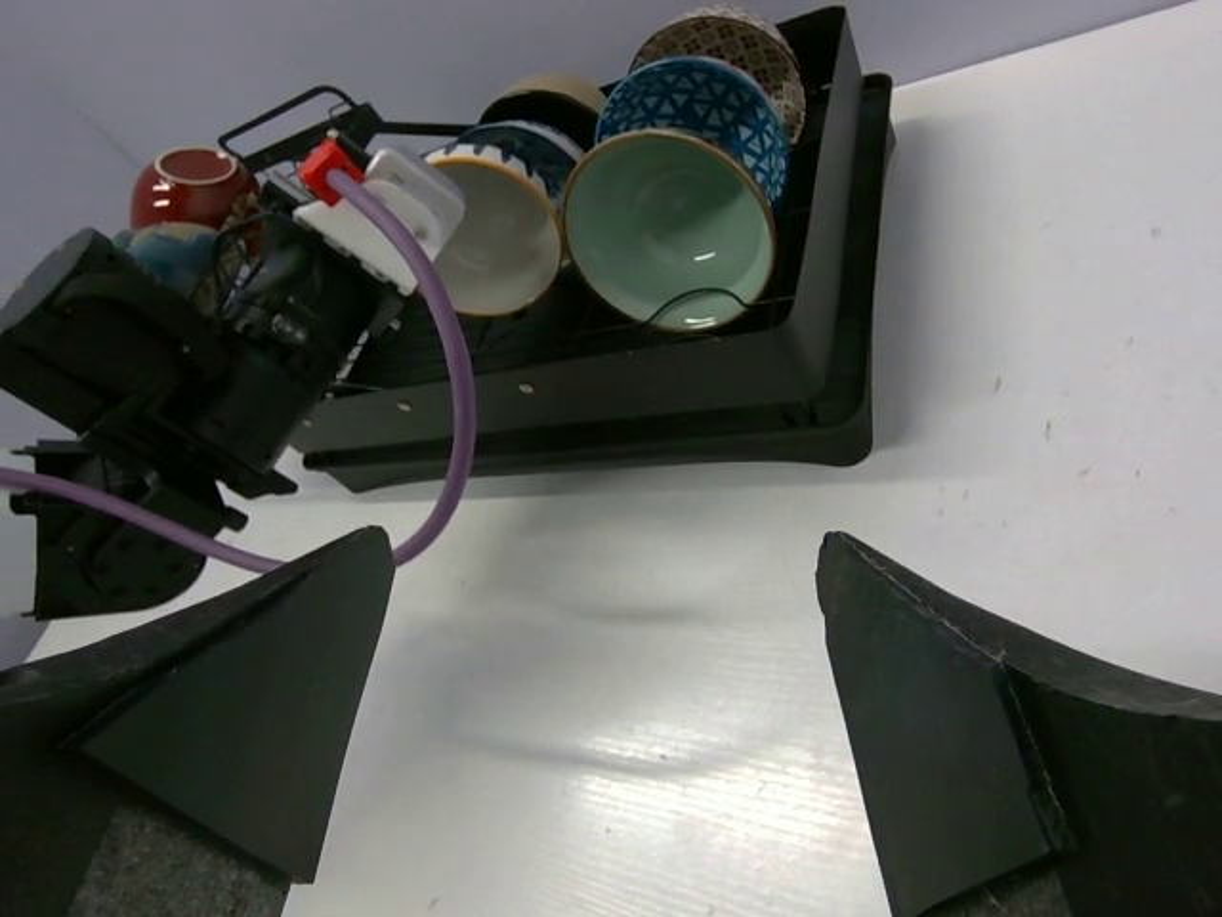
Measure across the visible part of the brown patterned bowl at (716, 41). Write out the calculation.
Physical span ≈ 9.1 cm
Edge pixels: (661, 28), (802, 92)
Span in the image = √((802 - 661)² + (92 - 28)²) = 155 px
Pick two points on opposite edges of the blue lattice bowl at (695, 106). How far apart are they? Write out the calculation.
Physical span ≈ 10.3 cm
Edge pixels: (617, 85), (789, 147)
Span in the image = √((789 - 617)² + (147 - 85)²) = 183 px
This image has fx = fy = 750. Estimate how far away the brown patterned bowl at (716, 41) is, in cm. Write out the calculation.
Depth = focal length × physical span / span in the image = 750 × 9.1 / 155 = 44.0 cm
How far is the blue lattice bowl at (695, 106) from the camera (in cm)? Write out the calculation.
Depth = focal length × physical span / span in the image = 750 × 10.3 / 183 = 42.2 cm
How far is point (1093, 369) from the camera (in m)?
0.368
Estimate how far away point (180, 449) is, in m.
0.334
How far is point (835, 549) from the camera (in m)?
0.138
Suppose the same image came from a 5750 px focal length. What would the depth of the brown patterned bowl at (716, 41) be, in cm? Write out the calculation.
Depth = focal length × physical span / span in the image = 5750 × 9.1 / 155 = 337.6 cm
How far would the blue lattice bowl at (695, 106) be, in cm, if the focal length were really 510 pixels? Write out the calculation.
Depth = focal length × physical span / span in the image = 510 × 10.3 / 183 = 28.7 cm
